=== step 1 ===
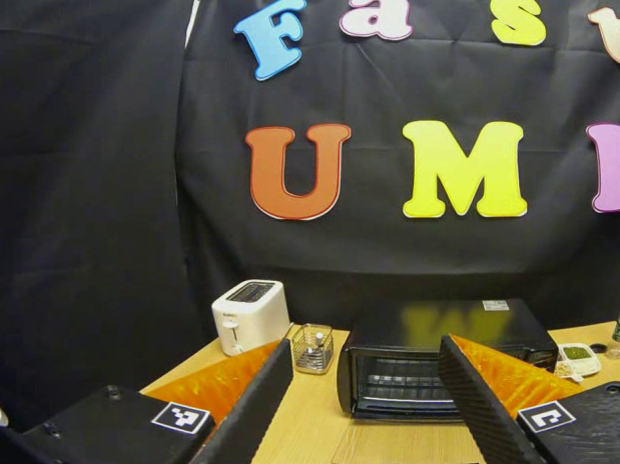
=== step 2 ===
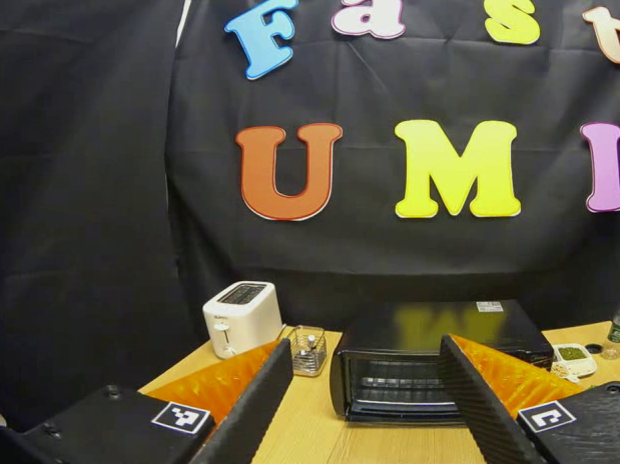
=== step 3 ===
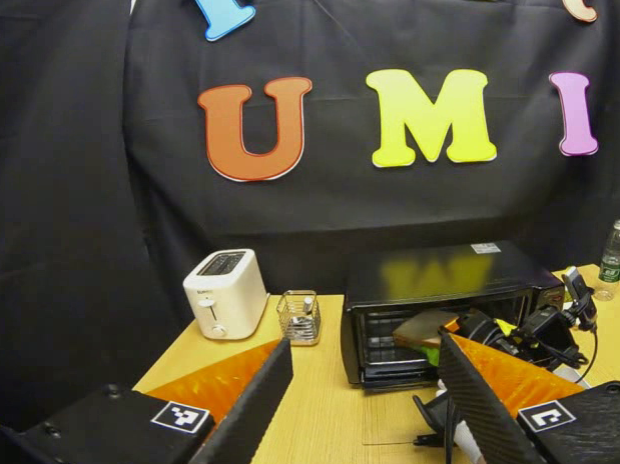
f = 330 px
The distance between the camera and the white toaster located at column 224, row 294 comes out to 60.4 cm.
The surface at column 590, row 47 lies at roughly 54.7 cm from the camera.
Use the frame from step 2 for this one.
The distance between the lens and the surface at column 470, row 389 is 9.6 cm.
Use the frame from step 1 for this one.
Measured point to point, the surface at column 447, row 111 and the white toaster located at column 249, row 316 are 77.8 cm apart.
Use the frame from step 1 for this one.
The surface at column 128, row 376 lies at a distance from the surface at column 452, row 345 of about 106.3 cm.
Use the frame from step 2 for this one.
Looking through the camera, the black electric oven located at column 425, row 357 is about 39.6 cm away.
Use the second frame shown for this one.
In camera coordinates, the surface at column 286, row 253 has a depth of 90.0 cm.
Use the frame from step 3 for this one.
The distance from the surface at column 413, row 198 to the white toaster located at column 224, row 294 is 52.7 cm.
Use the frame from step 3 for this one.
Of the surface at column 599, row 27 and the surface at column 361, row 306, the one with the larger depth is the surface at column 599, row 27.
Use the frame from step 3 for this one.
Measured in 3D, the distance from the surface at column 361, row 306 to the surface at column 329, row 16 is 85.0 cm.
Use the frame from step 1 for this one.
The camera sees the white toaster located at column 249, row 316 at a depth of 66.5 cm.
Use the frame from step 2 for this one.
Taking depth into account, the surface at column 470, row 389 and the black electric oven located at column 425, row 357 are 34.3 cm apart.
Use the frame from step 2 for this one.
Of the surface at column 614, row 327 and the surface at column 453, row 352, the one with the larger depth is the surface at column 614, row 327.
